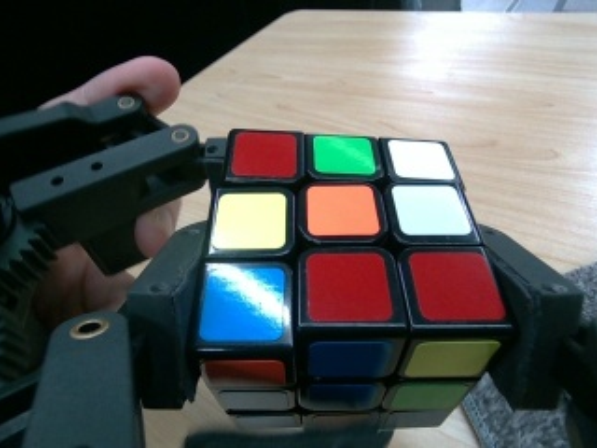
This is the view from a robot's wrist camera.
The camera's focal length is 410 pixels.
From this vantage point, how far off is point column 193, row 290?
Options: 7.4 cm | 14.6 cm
7.4 cm
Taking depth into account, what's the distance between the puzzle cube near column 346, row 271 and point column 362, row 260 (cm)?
0.4 cm
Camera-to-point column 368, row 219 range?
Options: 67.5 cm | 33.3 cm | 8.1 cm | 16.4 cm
8.1 cm
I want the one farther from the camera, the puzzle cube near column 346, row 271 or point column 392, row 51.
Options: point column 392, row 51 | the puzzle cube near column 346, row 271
point column 392, row 51
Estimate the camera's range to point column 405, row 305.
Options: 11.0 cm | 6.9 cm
6.9 cm
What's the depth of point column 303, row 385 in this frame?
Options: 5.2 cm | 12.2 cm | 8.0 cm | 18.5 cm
8.0 cm
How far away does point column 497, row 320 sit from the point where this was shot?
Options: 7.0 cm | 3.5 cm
7.0 cm
